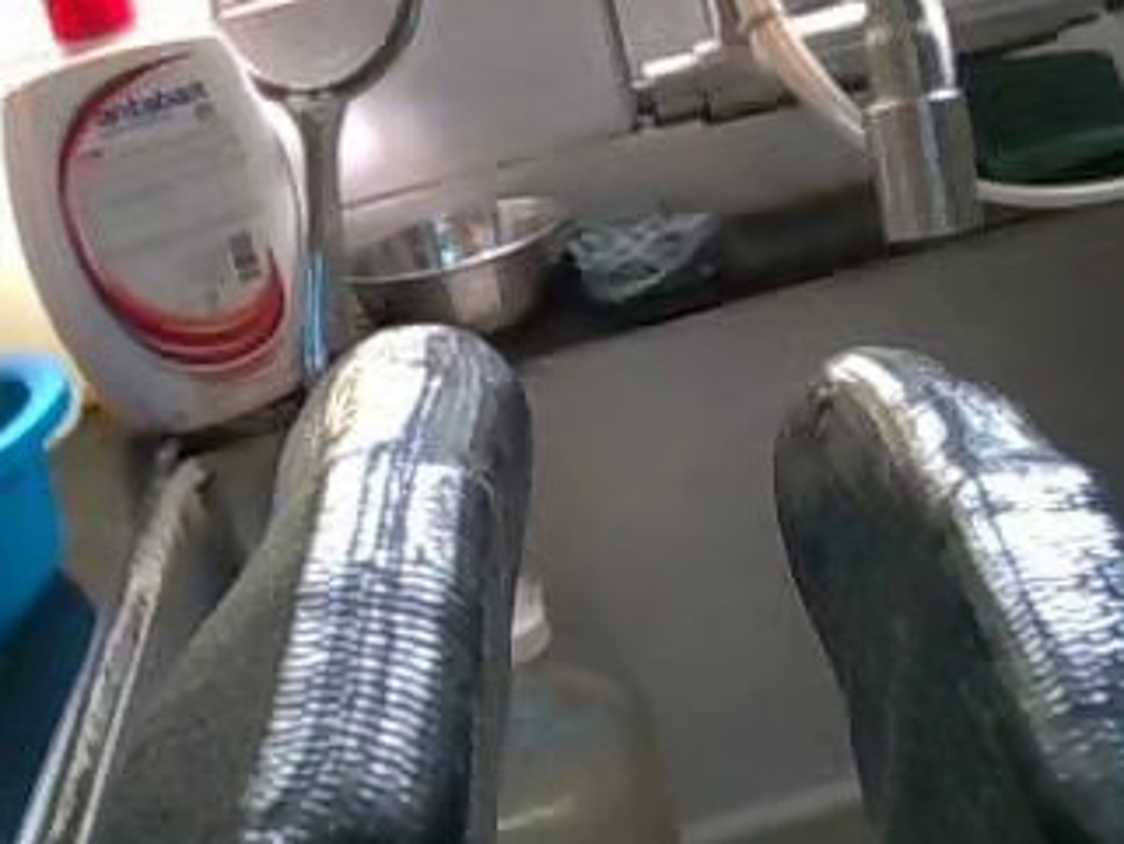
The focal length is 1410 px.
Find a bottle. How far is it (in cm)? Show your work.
Position in the image: (152, 183)
Endpoints: (8, 180), (268, 122)
Span in pixels = sqrt((268 - 8)^2 + (180 - 122)^2) = 266 px
True span: about 8.7 cm
Depth = focal length * true span / span in pixels = 1410 * 8.7 / 266 = 46.1 cm
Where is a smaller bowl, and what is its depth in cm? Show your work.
Position in the image: (470, 271)
Endpoints: (365, 305), (566, 243)
Span in pixels = sqrt((566 - 365)^2 + (305 - 243)^2) = 210 px
True span: about 7.6 cm
Depth = focal length * true span / span in pixels = 1410 * 7.6 / 210 = 51.0 cm
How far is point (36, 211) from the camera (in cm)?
46.6
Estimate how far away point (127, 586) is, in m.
0.387
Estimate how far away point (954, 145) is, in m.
0.323
